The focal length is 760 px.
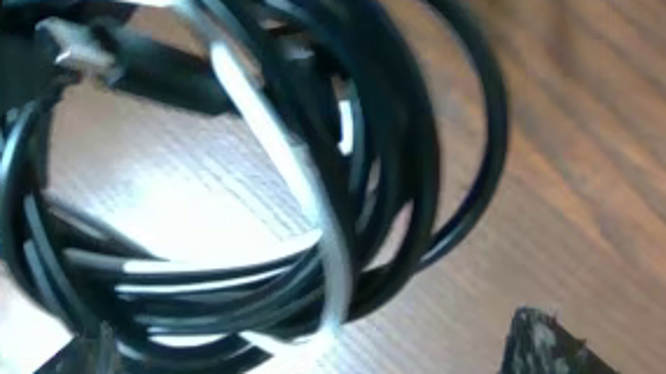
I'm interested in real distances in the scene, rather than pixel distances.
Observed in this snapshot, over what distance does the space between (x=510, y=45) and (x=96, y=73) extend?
212mm

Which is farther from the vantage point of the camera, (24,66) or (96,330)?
(96,330)

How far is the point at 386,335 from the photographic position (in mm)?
316

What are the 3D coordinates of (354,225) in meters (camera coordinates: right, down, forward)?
(0.003, 0.006, 0.119)

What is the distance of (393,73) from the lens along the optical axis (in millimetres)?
110

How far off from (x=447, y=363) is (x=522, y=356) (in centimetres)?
22.3

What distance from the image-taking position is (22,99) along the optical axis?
0.389 feet

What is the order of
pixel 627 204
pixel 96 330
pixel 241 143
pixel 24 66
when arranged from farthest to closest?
pixel 241 143 → pixel 627 204 → pixel 96 330 → pixel 24 66

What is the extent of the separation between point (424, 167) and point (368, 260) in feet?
0.059

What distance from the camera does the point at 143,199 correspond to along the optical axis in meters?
0.331

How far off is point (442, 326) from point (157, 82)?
0.700 ft

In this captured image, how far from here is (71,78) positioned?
12.2cm

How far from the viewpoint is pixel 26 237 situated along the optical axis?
0.469 ft

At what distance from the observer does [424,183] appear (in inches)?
4.84

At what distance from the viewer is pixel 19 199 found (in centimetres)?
13.8

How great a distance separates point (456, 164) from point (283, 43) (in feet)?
0.674

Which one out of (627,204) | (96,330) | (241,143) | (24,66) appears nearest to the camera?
(24,66)

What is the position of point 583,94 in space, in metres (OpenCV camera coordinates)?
(0.096, -0.036, 0.296)

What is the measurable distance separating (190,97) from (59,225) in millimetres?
41

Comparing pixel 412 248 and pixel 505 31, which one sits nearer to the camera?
pixel 412 248

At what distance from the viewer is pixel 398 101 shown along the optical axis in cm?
11.3

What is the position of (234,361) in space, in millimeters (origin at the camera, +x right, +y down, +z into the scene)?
(-19, 33, 149)
